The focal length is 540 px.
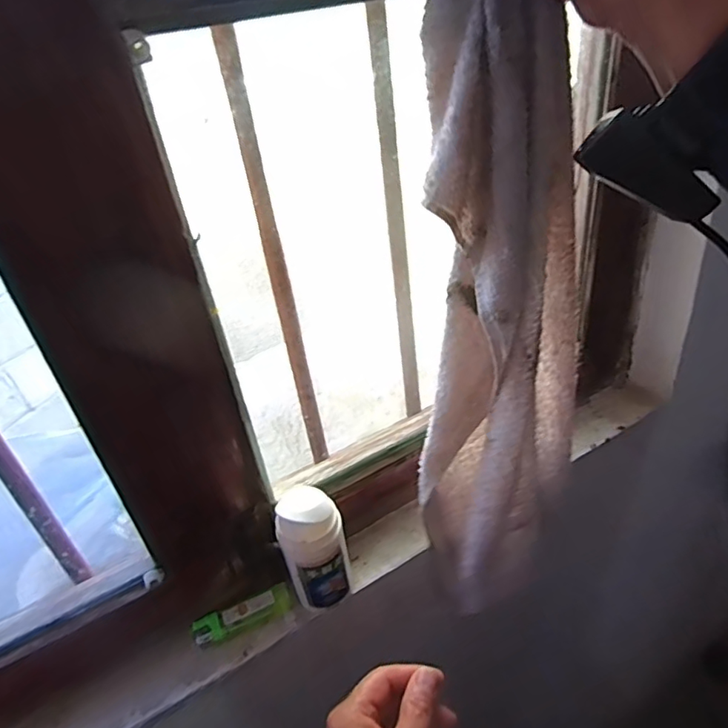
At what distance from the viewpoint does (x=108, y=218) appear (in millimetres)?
281

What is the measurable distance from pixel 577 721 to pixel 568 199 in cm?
103.1

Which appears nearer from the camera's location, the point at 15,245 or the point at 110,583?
the point at 15,245

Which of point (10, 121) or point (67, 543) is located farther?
point (67, 543)

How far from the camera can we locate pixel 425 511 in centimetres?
47.4

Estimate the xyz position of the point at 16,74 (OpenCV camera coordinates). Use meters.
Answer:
(-0.155, -0.129, 0.239)

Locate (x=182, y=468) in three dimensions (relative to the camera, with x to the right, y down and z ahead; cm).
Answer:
(-12.5, 7.2, 36.8)

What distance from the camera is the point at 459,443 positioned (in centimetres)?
45.4

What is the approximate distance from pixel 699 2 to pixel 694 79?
0.097ft

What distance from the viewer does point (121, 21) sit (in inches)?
9.80

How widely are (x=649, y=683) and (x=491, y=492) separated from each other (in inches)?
35.53

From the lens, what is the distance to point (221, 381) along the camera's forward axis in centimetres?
35.6

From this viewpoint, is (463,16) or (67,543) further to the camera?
(67,543)

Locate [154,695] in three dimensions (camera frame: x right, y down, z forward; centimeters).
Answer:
(-15.9, 25.1, 40.7)

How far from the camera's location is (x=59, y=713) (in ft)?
1.299

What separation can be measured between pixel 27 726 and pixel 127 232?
36.9 centimetres

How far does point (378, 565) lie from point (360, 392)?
178 mm

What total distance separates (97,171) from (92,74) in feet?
0.143

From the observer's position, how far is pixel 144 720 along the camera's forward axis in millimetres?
393

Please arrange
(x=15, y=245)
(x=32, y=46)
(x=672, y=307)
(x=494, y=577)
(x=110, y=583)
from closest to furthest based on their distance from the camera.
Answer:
(x=32, y=46) → (x=15, y=245) → (x=110, y=583) → (x=494, y=577) → (x=672, y=307)

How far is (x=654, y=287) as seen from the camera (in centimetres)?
55.5

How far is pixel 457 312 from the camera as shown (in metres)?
0.392

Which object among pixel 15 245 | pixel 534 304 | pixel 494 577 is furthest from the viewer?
pixel 494 577
